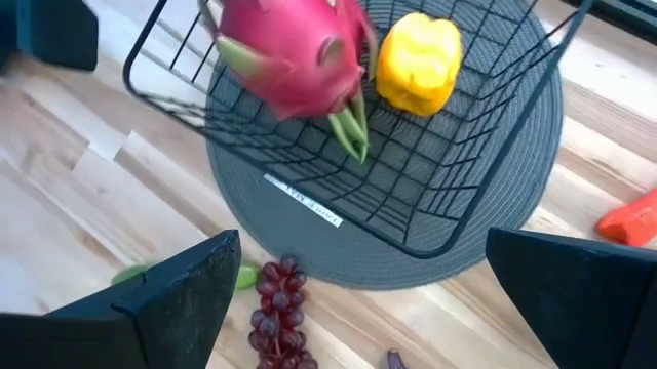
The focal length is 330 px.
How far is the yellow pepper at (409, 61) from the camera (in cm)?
28.6
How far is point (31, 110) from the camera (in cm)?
43.3
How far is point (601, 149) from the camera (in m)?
0.315
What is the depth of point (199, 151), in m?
0.387
